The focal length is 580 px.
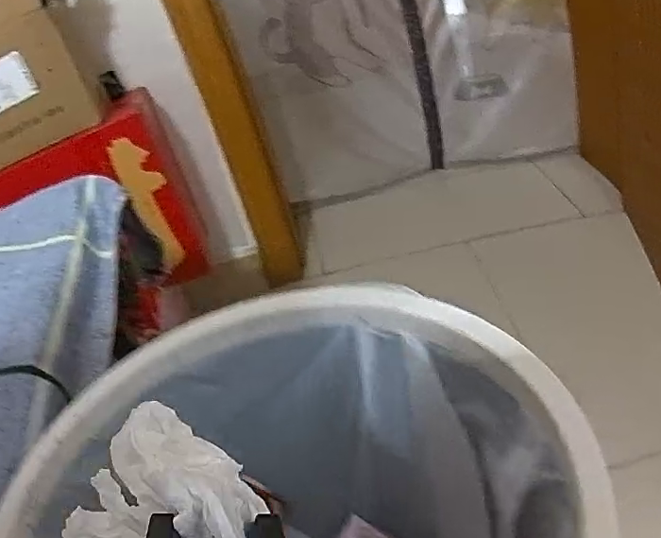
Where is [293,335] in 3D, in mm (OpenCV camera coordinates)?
(-18, 32, 280)

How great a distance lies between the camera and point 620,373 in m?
0.84

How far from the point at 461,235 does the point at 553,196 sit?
0.27 metres

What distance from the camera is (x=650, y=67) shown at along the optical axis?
0.86 metres

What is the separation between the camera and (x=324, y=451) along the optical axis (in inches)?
11.51

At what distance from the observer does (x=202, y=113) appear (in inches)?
39.12

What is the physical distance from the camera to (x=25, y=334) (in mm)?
324

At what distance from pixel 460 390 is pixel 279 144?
3.819 feet

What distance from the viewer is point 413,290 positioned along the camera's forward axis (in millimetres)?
1114

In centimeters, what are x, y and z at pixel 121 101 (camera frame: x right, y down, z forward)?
(-32.9, -28.9, 89.7)

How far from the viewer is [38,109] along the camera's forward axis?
2.530 ft

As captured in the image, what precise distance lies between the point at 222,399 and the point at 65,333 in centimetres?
12.8

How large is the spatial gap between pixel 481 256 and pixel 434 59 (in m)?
0.47

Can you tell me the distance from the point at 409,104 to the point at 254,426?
116.8 centimetres

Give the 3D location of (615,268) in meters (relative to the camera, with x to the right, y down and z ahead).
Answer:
(0.557, -0.027, 1.041)

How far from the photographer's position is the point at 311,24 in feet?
3.92

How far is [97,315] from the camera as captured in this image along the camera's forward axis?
0.38m

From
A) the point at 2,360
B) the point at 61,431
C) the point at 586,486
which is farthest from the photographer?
the point at 2,360

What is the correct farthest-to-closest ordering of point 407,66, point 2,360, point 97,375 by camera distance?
point 407,66 > point 97,375 > point 2,360

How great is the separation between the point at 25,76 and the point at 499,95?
1.04 m

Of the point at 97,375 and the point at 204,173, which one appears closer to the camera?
the point at 97,375

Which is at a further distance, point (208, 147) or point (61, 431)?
point (208, 147)

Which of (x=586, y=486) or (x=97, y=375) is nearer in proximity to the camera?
(x=586, y=486)
